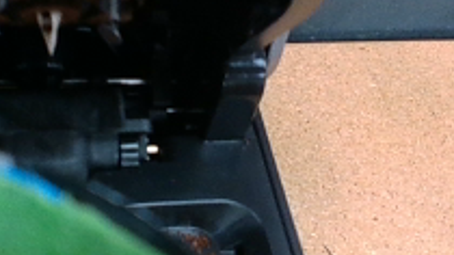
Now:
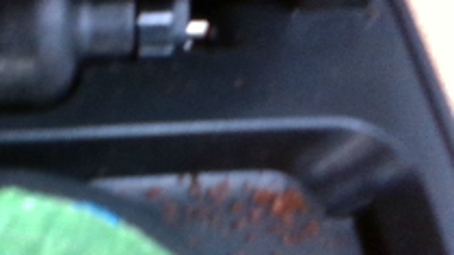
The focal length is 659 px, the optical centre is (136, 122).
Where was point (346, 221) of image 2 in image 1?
[230, 251]
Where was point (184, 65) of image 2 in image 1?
[145, 171]
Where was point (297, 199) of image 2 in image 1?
[205, 241]
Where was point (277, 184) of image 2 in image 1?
[195, 233]
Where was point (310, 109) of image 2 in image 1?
[210, 194]
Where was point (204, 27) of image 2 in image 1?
[156, 149]
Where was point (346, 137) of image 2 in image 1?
[229, 209]
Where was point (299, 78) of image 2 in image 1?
[205, 178]
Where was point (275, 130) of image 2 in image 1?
[192, 206]
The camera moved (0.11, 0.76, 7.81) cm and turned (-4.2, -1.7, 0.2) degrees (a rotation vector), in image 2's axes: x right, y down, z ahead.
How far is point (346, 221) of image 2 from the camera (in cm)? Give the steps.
In image 1: (230, 251)
Lens distortion: small
With the camera's turn undone = (230, 251) rotated by (4.2, 1.7, -0.2) degrees = (249, 202)
Shift in x = 249 - 346 = -97 px
Pixels from centre = 249 - 136 = 113 px
Depth = (focal length * move right - pixels from centre * move ahead) / shift = (659 * 0.11 - 113 * 7.81) / (-97) = (72.49 - 882.53) / (-97) = -810.04 / (-97) = 8.4 cm
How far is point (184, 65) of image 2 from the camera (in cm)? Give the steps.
In image 1: (145, 171)
Lens distortion: small
With the camera's turn undone = (145, 171) rotated by (4.2, 1.7, -0.2) degrees = (165, 123)
Shift in y = 123 - 65 = 58 px
Pixels from centre = 123 - 122 = 1 px
Depth = (focal length * move down - pixels from centre * move ahead) / shift = (659 * 0.76 - 1 * 7.81) / 58 = (500.84 - 7.81) / 58 = 493.03 / 58 = 8.5 cm
